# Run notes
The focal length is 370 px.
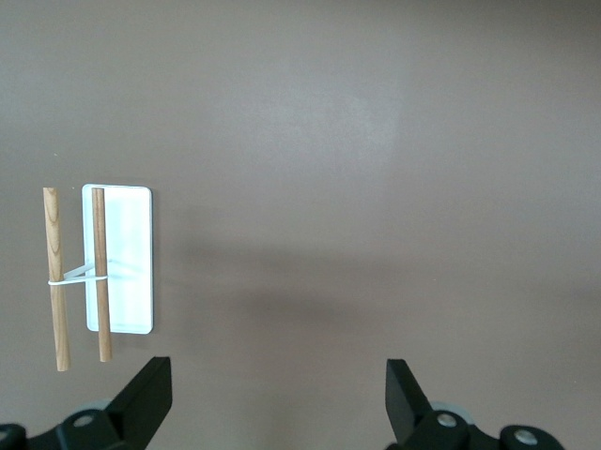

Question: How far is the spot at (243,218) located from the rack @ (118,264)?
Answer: 21.4 cm

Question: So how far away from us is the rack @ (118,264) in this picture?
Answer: 57.3 cm

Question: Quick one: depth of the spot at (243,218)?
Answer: 56.4 cm

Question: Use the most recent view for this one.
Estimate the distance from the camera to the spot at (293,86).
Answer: 52.8 cm

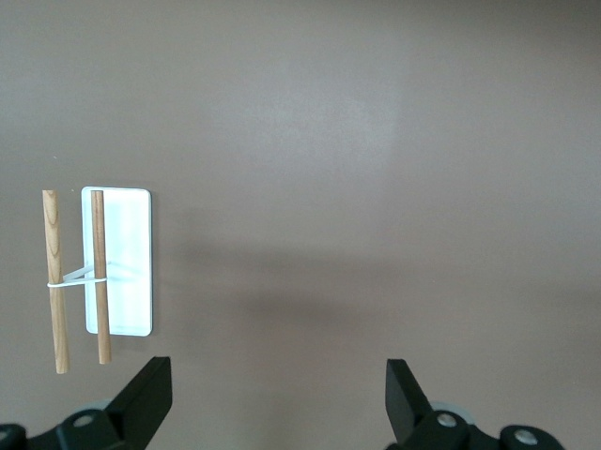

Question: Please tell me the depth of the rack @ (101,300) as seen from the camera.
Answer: 48.0 cm

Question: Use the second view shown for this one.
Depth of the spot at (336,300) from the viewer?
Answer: 58.5 cm

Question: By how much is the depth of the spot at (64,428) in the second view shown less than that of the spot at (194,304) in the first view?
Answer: 49.0 cm

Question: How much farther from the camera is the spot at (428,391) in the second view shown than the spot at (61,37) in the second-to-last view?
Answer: 8.4 cm

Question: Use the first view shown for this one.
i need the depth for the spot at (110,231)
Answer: 56.4 cm

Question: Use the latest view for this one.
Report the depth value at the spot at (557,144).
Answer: 53.6 cm

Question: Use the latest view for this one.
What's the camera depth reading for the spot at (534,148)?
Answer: 53.8 cm

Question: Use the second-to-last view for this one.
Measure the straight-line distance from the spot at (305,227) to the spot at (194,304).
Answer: 22.1 cm

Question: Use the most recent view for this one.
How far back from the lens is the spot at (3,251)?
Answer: 58.3 cm

